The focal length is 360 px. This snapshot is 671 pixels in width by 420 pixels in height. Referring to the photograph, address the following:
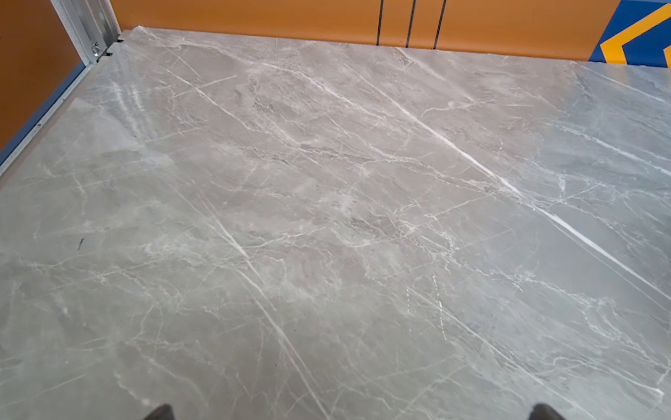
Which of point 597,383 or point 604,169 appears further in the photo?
point 604,169

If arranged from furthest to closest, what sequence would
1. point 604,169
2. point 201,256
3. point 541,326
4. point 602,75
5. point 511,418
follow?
point 602,75 → point 604,169 → point 201,256 → point 541,326 → point 511,418

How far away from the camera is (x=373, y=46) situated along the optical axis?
16.62 inches

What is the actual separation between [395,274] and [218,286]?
0.367 ft

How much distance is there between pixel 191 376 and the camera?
19.3cm

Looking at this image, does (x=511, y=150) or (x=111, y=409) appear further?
(x=511, y=150)

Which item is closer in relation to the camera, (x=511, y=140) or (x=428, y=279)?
(x=428, y=279)

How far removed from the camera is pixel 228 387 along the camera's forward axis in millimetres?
190

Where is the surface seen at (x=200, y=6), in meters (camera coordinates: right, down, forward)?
(-0.159, -0.225, 0.445)

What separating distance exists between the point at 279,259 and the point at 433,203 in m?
0.122

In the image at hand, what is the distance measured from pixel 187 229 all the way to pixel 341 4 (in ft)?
1.040

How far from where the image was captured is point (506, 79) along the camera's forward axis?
1.269 ft

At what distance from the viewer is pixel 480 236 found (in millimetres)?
253

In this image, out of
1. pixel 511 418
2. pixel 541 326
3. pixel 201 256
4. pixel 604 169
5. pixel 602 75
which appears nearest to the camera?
pixel 511 418

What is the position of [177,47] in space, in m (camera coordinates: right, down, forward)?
(-0.170, -0.164, 0.405)

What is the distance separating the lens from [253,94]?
0.356 meters

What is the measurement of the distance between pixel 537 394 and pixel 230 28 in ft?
1.545

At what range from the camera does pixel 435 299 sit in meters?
0.222

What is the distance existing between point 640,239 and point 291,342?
261mm

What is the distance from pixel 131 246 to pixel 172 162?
7.6cm

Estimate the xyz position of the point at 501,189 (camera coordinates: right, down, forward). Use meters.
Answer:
(0.135, -0.015, 0.283)

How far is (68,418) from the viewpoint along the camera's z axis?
0.593 ft

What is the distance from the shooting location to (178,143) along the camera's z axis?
30.9cm
